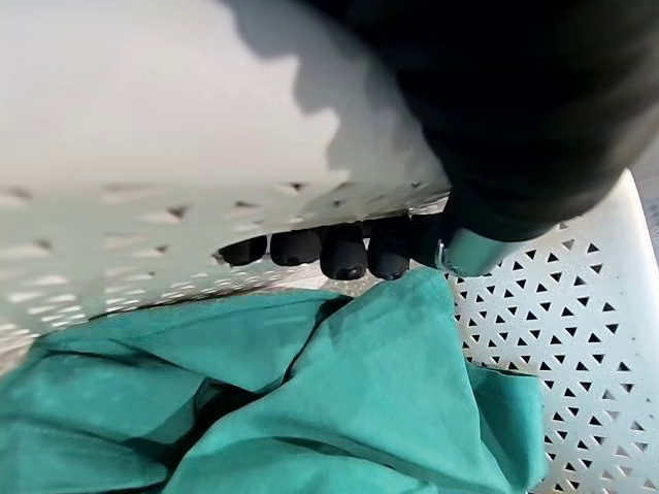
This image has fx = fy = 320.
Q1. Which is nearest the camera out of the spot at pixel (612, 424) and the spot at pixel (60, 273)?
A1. The spot at pixel (60, 273).

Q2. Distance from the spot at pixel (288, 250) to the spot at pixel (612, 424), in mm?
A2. ~225mm.

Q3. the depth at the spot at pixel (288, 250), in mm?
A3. ~101mm.

